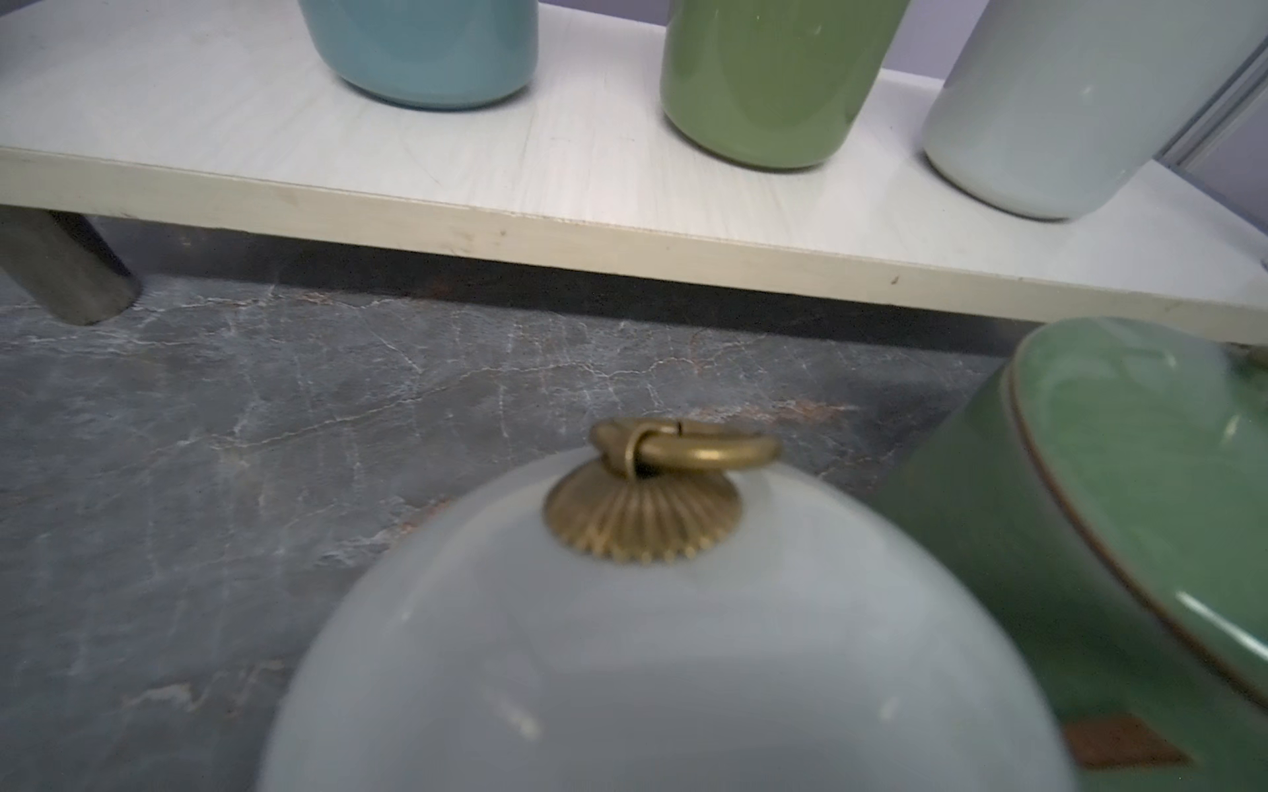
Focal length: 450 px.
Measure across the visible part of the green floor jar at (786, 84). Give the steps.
True span ≈ 7.0 cm
Edges: (661, 84), (871, 84)
Apparent span = 871 - 661 = 210 px
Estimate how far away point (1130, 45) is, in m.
0.131
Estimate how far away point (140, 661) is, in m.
0.102
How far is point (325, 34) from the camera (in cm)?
13.6
